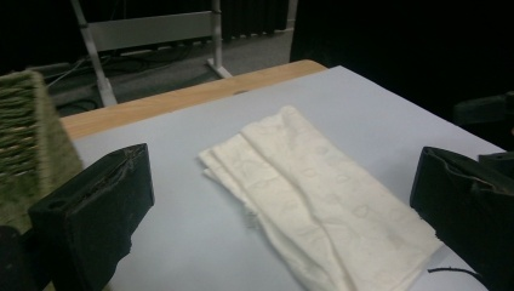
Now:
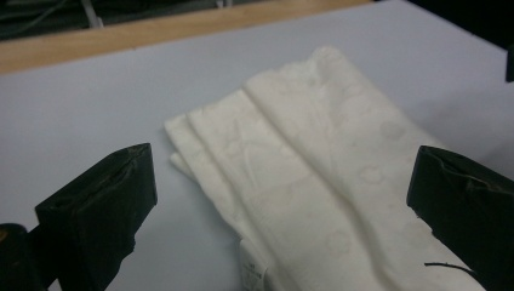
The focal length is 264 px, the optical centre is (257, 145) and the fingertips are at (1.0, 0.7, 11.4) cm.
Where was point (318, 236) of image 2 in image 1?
[282, 201]
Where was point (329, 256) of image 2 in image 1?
[287, 209]
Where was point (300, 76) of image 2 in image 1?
[272, 124]
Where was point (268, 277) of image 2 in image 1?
[259, 219]
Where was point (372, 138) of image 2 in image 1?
[310, 155]
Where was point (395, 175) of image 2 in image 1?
[322, 172]
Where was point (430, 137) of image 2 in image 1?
[342, 153]
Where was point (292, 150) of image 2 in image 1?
[268, 164]
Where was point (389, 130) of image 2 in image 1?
[320, 150]
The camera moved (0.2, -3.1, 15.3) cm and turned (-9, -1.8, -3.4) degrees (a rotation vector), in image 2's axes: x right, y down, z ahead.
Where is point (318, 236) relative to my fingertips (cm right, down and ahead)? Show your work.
Same point in image 1: (282, 201)
Lens distortion: small
Corrected for the turn = (282, 201) rotated by (9, 1.8, 3.4) degrees = (288, 160)
Shift in y = 160 - 236 = -76 px
Pixels from centre = 160 - 145 = 15 px
Depth = (focal length · move down - pixels from centre · move ahead) / shift = (264 · (-3.1) - 15 · 15.3) / (-76) = (-818.4 - 229.5) / (-76) = -1047.9 / (-76) = 13.8 cm
Right of the camera = (x - centre x) · depth / focal length = (318 - 257) · 13.8 / 264 = 3.2 cm
Down from the camera = (y - centre y) · depth / focal length = (236 - 145) · 13.8 / 264 = 4.8 cm
Offset = (right, down, depth) - fingertips = (3.2, 4.8, 13.8) - (1.0, 0.7, 11.4) = (2.2, 4.1, 2.4) cm
If I closed now, would that point be between the fingertips? no
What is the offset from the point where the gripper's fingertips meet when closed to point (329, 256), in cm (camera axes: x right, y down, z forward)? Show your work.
Same point in image 1: (287, 209)
Lens distortion: small
Corrected for the turn = (287, 209) rotated by (9, 1.8, 3.4) degrees = (292, 168)
Shift in y = 168 - 256 = -88 px
Pixels from centre = 168 - 145 = 23 px
Depth = (focal length · move down - pixels from centre · move ahead) / shift = (264 · (-3.1) - 23 · 15.3) / (-88) = (-818.4 - 351.9) / (-88) = -1170.3 / (-88) = 13.3 cm
Right of the camera = (x - centre x) · depth / focal length = (329 - 257) · 13.3 / 264 = 3.6 cm
Down from the camera = (y - centre y) · depth / focal length = (256 - 145) · 13.3 / 264 = 5.6 cm
Offset = (right, down, depth) - fingertips = (3.6, 5.6, 13.3) - (1.0, 0.7, 11.4) = (2.6, 4.9, 1.9) cm
If I closed now, would that point be between the fingertips? no
